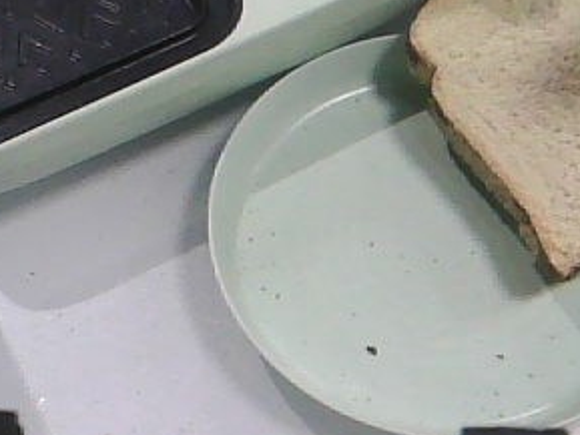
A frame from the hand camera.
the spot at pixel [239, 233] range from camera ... 16 inches
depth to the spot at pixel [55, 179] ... 17 inches
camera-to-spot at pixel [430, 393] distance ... 15 inches
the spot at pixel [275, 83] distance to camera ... 18 inches
